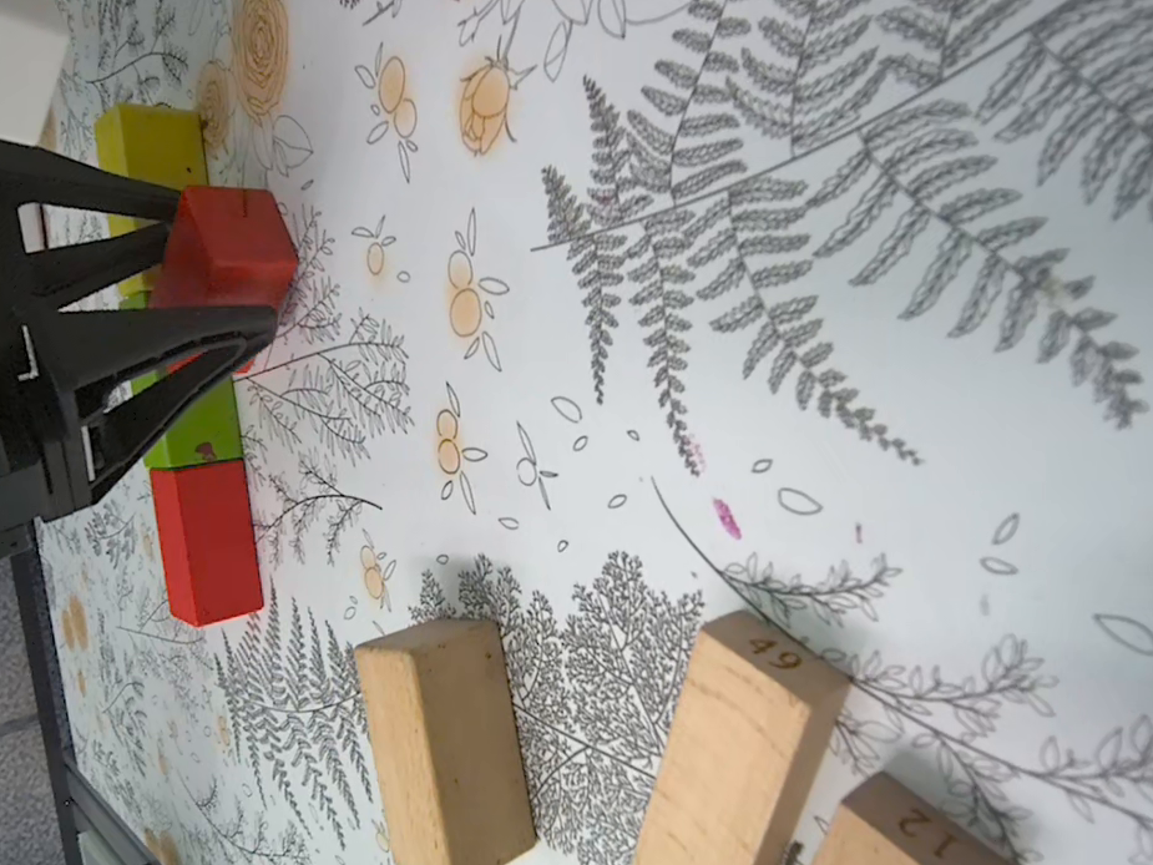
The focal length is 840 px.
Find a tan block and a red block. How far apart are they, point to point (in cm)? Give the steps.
Tan block: at (765, 694), depth ≈ 14.7 cm
Red block: at (201, 497), depth ≈ 32.2 cm
Difference in the image plane ≈ 16.5 cm
Depth difference = 32.2 − 14.7 = 17.5 cm
Straight-line distance = √(difference in the image plane² + depth difference²) = √(16.5² + 17.5²) = 24.1 cm
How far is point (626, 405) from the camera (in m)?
0.179
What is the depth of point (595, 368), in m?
0.183
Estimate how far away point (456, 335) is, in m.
0.218
